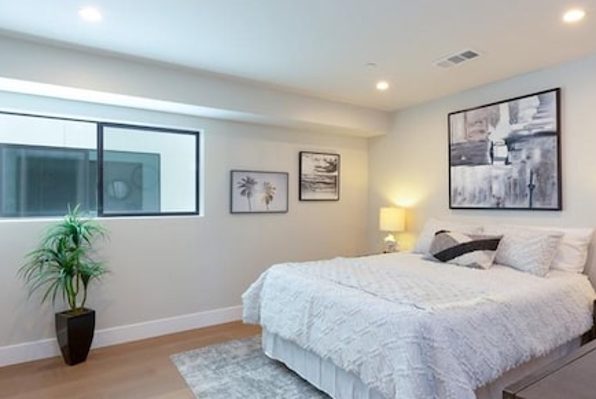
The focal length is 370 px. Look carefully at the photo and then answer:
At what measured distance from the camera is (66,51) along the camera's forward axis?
291 cm

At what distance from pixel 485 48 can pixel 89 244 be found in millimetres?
3653

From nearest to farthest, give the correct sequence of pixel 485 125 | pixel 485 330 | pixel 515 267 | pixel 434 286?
pixel 485 330, pixel 434 286, pixel 515 267, pixel 485 125

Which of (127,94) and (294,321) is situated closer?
(294,321)

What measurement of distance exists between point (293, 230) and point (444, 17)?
283cm

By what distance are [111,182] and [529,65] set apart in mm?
3902

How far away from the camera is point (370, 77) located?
3.50 metres

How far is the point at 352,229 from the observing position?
5.01 metres

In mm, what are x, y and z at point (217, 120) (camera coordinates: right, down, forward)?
(-847, -841, 3991)

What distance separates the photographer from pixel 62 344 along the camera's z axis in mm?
2999

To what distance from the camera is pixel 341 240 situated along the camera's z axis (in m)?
4.92

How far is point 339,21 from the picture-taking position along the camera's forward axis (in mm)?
2432

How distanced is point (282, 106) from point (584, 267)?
10.1ft

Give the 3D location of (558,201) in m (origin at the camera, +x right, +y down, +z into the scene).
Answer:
(2.24, 0.02, 3.13)

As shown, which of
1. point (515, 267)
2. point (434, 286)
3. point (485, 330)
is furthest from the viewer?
point (515, 267)

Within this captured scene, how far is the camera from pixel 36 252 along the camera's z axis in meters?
3.14

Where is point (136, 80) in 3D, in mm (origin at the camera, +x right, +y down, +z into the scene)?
(-1352, -1000, 3178)

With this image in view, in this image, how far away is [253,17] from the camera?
2.40 metres

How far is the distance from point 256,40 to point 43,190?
226cm

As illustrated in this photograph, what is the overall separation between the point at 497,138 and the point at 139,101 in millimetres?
3326

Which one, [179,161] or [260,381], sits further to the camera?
[179,161]

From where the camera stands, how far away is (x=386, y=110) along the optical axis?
15.4ft
